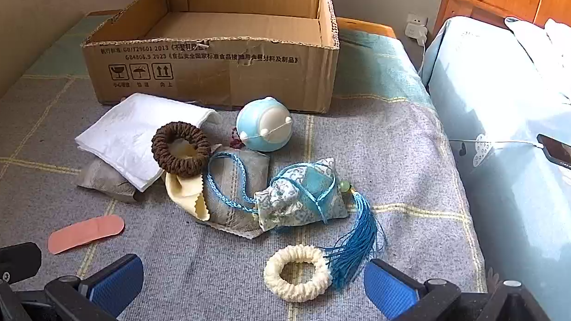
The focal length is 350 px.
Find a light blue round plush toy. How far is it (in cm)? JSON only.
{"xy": [265, 120], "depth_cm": 27.3}
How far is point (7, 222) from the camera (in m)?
0.25
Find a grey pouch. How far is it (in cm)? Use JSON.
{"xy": [98, 176], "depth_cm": 26.4}
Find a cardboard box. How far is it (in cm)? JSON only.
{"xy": [208, 41], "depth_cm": 28.5}
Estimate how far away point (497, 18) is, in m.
0.89
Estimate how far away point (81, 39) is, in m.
0.47
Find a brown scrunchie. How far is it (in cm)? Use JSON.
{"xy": [180, 166], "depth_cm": 24.8}
